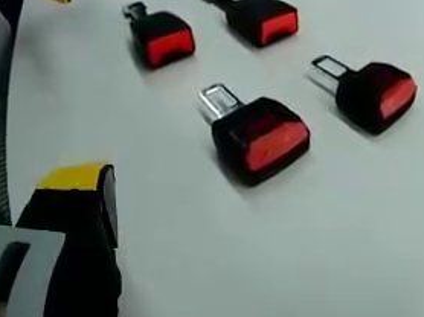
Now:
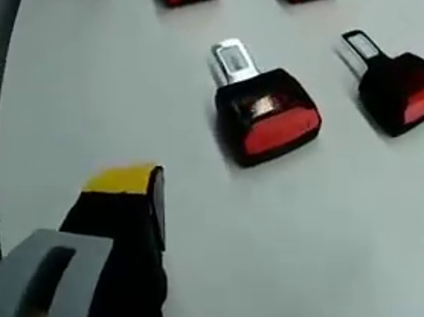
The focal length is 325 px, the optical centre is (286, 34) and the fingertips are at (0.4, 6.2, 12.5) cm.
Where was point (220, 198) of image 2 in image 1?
[234, 216]
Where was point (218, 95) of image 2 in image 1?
[214, 128]
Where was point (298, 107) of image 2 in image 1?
[287, 123]
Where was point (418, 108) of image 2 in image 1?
[393, 103]
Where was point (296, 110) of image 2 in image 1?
[286, 126]
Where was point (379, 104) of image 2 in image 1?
[356, 110]
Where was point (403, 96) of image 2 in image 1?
[376, 98]
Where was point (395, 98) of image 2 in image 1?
[370, 101]
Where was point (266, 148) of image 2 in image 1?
[267, 163]
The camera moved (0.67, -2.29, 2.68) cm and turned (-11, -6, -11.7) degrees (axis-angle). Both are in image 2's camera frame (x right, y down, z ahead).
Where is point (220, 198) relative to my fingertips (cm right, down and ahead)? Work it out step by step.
Match in image 1: (234, 216)
Lens distortion: large, but it mostly cancels out here
With the camera's turn undone = (234, 216) rotated by (11, 6, 11.7) degrees = (245, 130)
Parallax in y = 130 − 198 = -68 px
Pixels from centre = 130 − 34 = 96 px
Depth = (focal length × move down − pixels from centre × move ahead) / parallax = (325 × (-2.29) − 96 × 2.68) / (-68) = (-744.25 − 257.28) / (-68) = -1001.53 / (-68) = 14.7 cm
Right of the camera ≈ -3.4 cm
Down from the camera ≈ 8.3 cm
Offset = (right, down, depth) − fingertips = (-3.4, 8.3, 14.7) − (0.4, 6.2, 12.5) = (-3.8, 2.1, 2.2) cm
Between the fingers? no
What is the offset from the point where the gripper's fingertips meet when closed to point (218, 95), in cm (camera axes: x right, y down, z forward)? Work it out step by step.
Match in image 1: (214, 128)
Lens distortion: small
With the camera's turn undone = (214, 128) rotated by (11, 6, 11.7) degrees = (240, 50)
Parallax in y = 50 − 95 = -45 px
Pixels from centre = 50 − 34 = 16 px
Depth = (focal length × move down − pixels from centre × move ahead) / parallax = (325 × (-2.29) − 16 × 2.68) / (-45) = (-744.25 − 42.88) / (-45) = -787.13 / (-45) = 17.5 cm
Right of the camera ≈ -3.8 cm
Down from the camera ≈ 3.4 cm
Offset = (right, down, depth) − fingertips = (-3.8, 3.4, 17.5) − (0.4, 6.2, 12.5) = (-4.2, -2.8, 5.0) cm
Between the fingers? no
